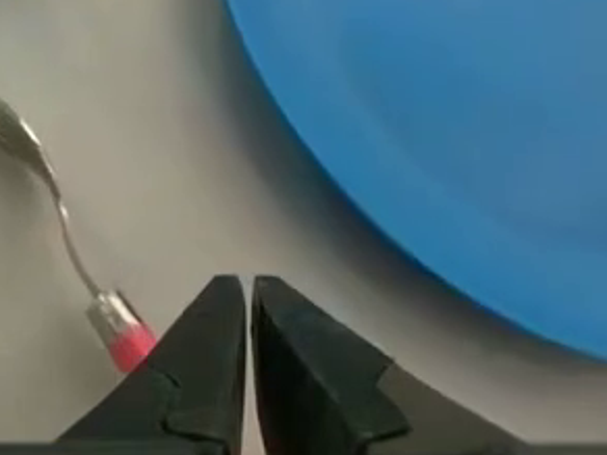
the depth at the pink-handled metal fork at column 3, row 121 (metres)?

roughly 0.146 metres

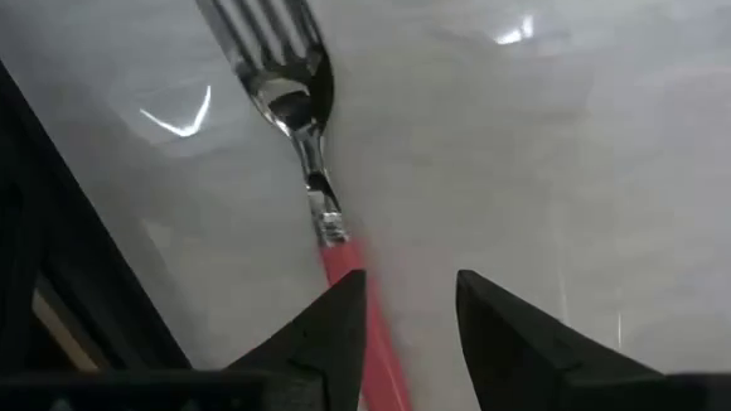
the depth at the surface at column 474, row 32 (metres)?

roughly 0.100 metres

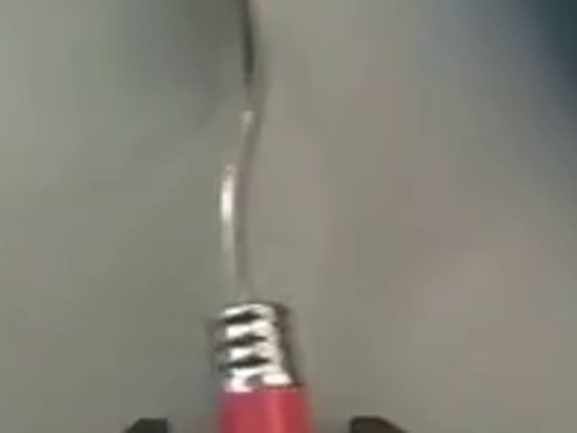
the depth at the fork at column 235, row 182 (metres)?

roughly 0.108 metres

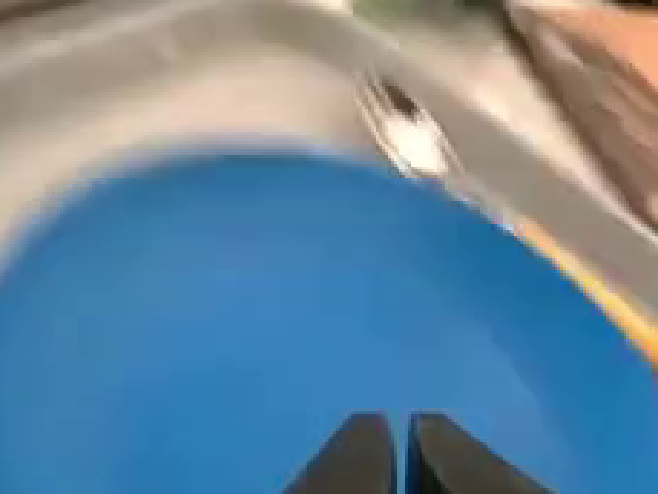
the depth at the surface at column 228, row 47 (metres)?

roughly 0.431 metres

